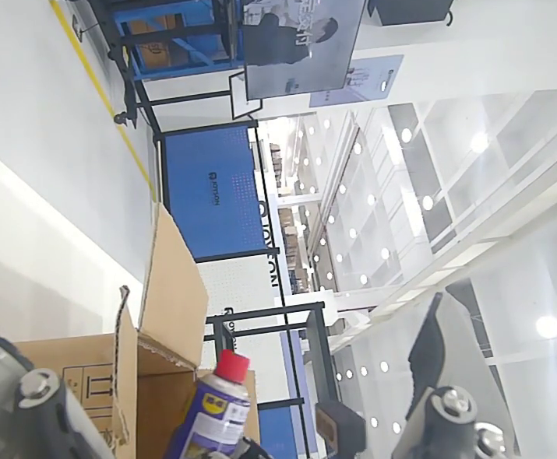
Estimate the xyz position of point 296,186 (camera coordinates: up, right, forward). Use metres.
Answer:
(0.669, 0.276, 6.068)

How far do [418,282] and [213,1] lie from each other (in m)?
4.461

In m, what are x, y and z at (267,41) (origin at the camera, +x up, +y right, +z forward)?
(1.304, -0.080, 2.768)

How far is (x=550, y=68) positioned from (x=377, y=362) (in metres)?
4.508

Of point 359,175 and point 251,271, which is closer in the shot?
point 251,271

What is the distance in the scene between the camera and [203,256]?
138.40 inches

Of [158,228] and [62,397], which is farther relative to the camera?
[158,228]

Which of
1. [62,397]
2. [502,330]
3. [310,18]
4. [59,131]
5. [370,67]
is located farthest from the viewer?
[502,330]

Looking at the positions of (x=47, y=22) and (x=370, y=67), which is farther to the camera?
(x=370, y=67)

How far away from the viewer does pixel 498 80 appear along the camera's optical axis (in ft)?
12.484

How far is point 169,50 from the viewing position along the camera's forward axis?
3165mm

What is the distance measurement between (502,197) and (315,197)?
8.272 feet

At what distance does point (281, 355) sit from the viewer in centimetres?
319.0

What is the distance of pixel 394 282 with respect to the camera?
19.486 ft

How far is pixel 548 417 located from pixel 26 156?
18.631 ft

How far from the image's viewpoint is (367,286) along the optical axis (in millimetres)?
6256

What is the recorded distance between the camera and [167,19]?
2.836 m

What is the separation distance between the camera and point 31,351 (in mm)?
270

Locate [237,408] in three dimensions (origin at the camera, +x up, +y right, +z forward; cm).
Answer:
(-17.7, -3.9, 34.9)

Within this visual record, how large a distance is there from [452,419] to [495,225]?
521.3 cm

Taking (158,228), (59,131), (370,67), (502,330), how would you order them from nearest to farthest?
1. (158,228)
2. (59,131)
3. (370,67)
4. (502,330)

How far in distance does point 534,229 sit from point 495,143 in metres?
1.160

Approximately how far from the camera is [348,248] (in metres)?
6.308
